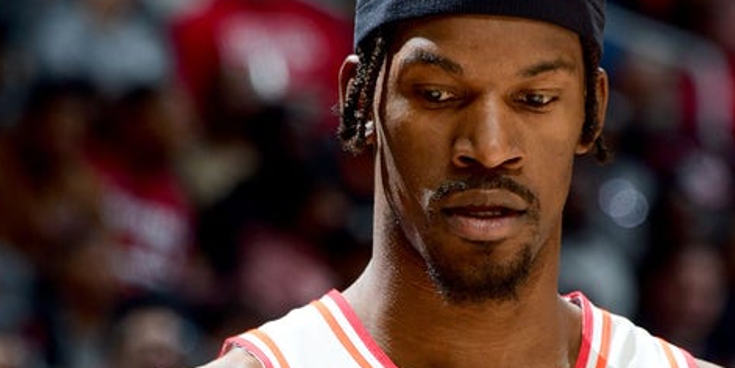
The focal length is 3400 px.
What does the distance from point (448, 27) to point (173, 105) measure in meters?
9.54

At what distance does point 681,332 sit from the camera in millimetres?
15573

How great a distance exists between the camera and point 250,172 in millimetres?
15475

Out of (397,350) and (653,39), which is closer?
(397,350)

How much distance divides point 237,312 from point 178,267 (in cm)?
100

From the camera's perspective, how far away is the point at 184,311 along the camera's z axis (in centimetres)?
1440

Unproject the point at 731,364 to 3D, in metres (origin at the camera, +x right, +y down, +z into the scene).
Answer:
(1.69, 0.84, 15.78)

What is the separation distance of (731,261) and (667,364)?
33.7 feet

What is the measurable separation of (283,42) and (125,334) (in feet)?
14.1

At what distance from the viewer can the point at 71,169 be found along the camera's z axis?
591 inches

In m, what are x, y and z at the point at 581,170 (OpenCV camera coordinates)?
(1.07, -0.07, 16.94)

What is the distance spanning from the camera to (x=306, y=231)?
15.5 meters

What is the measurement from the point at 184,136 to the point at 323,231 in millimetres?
875

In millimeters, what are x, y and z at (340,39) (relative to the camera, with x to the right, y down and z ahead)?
(-140, -759, 17876)

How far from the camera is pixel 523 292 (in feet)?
21.0

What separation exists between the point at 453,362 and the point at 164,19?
1060 cm

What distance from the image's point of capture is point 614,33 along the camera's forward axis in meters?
19.2

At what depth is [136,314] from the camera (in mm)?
13395

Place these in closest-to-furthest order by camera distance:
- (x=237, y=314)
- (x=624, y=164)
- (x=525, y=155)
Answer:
(x=525, y=155) < (x=237, y=314) < (x=624, y=164)

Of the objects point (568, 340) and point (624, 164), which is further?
point (624, 164)

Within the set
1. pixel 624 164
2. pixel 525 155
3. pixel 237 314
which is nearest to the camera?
pixel 525 155

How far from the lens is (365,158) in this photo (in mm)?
16048

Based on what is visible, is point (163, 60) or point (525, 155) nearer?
point (525, 155)
